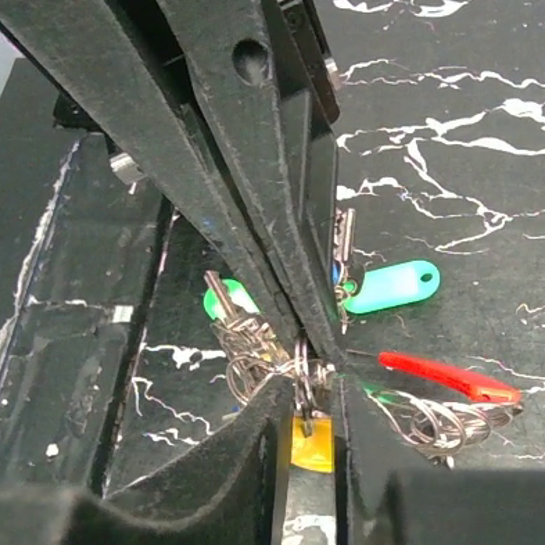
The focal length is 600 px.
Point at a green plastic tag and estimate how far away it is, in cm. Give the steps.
Pixel: (402, 283)
Opposite edges: (355, 295), (439, 275)
Apparent span = sqrt((439 - 355)**2 + (295 - 275)**2) = 86 px
Real span ~ 4.2 cm
Distance = focal length * real span / apparent span = 600 * 4.2 / 86 = 29.3 cm
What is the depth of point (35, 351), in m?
0.308
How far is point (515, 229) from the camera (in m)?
0.301
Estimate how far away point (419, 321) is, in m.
0.289
